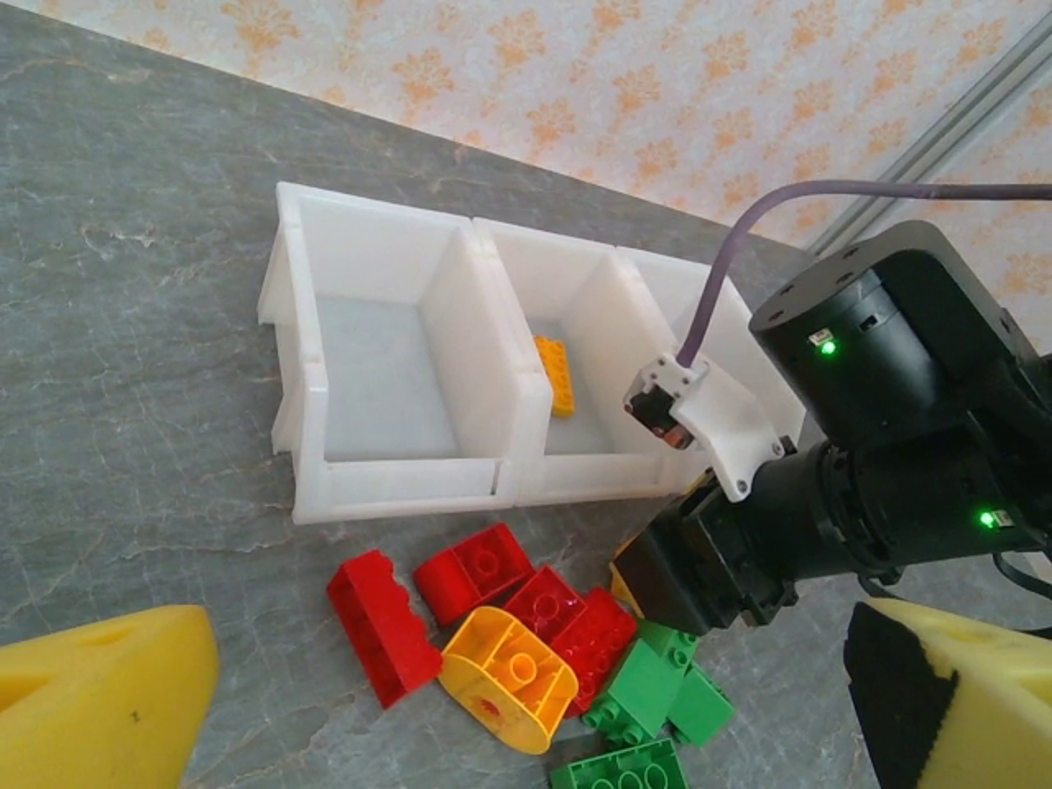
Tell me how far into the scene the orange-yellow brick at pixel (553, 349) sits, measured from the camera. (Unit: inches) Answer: 19.0 inches.
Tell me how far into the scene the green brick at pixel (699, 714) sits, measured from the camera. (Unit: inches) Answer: 13.4 inches.
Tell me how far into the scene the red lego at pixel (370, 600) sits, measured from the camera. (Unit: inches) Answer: 11.4 inches.
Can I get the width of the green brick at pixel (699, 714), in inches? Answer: I'd put it at 1.3 inches.
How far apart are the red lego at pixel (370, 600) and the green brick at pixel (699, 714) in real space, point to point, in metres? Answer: They're about 0.188 metres apart.
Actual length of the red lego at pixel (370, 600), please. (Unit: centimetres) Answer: About 6.2 centimetres, I think.
